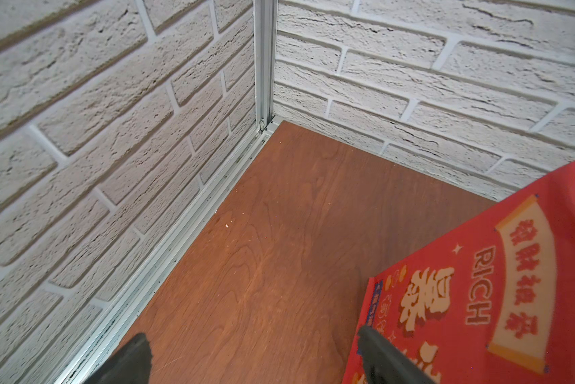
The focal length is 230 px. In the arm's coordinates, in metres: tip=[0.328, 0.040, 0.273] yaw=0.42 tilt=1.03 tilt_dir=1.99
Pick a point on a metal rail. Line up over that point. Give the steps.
Metal rail: at (163, 253)
Going straight down, the gripper lands at: (257, 353)
Offset right in the picture ≈ -0.177 m
Offset up in the picture ≈ 0.150 m
Picture right, in the arm's axes = (cos(yaw), sin(yaw)) = (cos(0.42), sin(0.42)) = (0.913, 0.408)
Picture up, in the arm's axes = (-sin(yaw), cos(yaw)) = (-0.408, 0.913)
Move = offset right × picture right + offset up × picture up = -0.177 × (0.913, 0.408) + 0.150 × (-0.408, 0.913) = (-0.223, 0.065) m
New position = tip + move = (0.328, 0.040) + (-0.223, 0.065) = (0.105, 0.105) m
Length of the move = √((-0.223)² + 0.065²) = 0.232 m
Lined up before the move (within 0.02 m)? 0.232 ≥ 0.02, so no
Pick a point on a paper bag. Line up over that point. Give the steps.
Paper bag: at (499, 280)
Going straight down, the gripper lands at: (257, 353)
Offset right in the picture ≈ 0.163 m
Offset up in the picture ≈ 0.034 m
Picture right, in the arm's axes = (cos(yaw), sin(yaw)) = (cos(0.42), sin(0.42)) = (0.913, 0.408)
Picture up, in the arm's axes = (-sin(yaw), cos(yaw)) = (-0.408, 0.913)
Move = offset right × picture right + offset up × picture up = 0.163 × (0.913, 0.408) + 0.034 × (-0.408, 0.913) = (0.135, 0.098) m
New position = tip + move = (0.328, 0.040) + (0.135, 0.098) = (0.463, 0.138) m
Length of the move = √(0.135² + 0.098²) = 0.167 m
Lined up before the move (within 0.02 m)? 0.167 ≥ 0.02, so no
